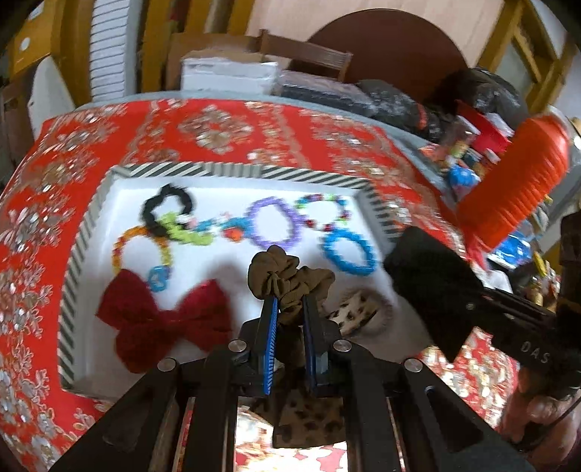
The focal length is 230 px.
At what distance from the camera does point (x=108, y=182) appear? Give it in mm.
Depth: 189 mm.
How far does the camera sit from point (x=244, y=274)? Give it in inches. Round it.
I'd say 8 in.
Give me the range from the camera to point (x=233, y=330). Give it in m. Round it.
Somewhere near 0.17 m.
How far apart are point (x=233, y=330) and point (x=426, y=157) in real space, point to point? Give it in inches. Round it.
I'd say 27 in.
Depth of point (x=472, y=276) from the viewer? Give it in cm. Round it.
About 12 cm from the camera.
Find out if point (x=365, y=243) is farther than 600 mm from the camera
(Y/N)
N
